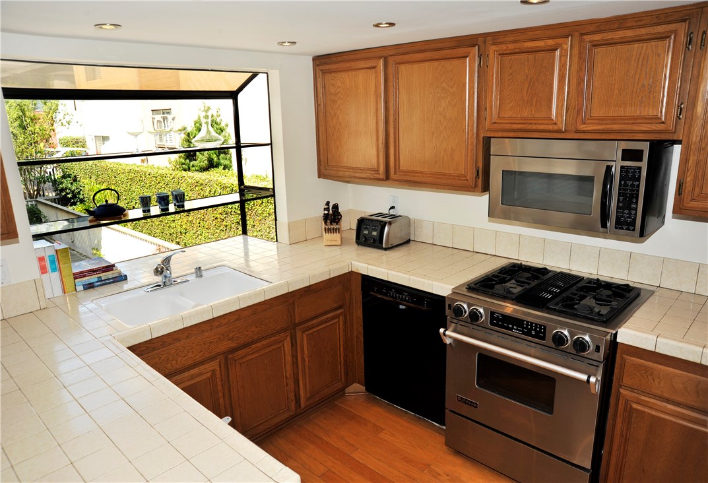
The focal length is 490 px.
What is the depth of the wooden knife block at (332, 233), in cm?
327.7
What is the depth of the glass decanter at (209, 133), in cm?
313.9
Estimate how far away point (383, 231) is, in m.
3.19
